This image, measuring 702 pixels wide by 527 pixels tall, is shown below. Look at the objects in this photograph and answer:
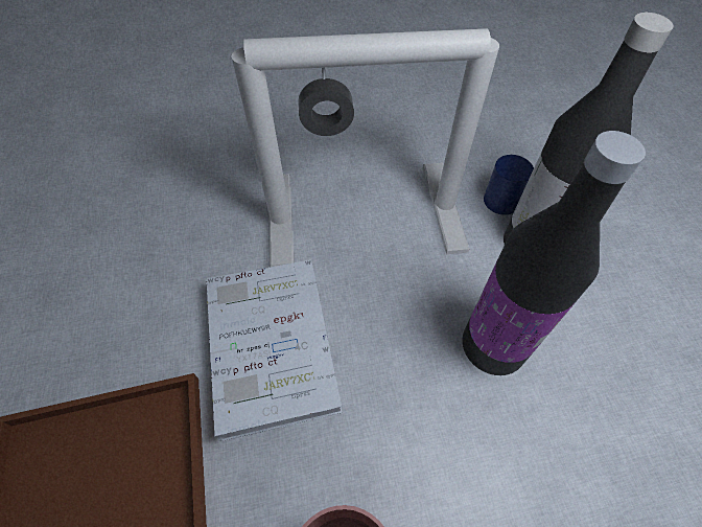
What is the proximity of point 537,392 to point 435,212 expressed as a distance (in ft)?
0.885

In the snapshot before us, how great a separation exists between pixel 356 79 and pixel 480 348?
54.4cm

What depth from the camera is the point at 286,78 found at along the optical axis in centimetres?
80.6

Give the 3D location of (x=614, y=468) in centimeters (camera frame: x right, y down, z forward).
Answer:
(26.7, 20.8, 44.9)

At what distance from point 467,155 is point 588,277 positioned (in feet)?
0.807

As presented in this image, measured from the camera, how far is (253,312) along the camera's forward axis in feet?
1.721

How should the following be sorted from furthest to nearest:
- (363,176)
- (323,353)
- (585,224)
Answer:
(363,176) → (323,353) → (585,224)

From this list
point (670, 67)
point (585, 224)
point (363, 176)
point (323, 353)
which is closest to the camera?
point (585, 224)

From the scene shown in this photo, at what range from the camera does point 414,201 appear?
648mm

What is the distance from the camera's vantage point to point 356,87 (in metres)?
0.794

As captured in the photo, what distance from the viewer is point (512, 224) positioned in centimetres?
57.3

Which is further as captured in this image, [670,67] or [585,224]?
[670,67]

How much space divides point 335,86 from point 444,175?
0.196 m

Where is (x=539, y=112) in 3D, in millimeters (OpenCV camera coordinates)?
(320, -256, 758)

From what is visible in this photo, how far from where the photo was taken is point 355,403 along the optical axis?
19.27 inches

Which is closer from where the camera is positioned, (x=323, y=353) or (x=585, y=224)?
(x=585, y=224)

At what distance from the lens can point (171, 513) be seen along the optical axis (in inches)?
16.98

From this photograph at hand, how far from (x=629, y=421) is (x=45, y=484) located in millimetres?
592

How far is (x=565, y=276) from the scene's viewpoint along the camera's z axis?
0.341m

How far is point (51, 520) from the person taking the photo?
16.93 inches

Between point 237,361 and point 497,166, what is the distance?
404mm

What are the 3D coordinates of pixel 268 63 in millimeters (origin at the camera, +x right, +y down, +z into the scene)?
(-75, -183, 418)
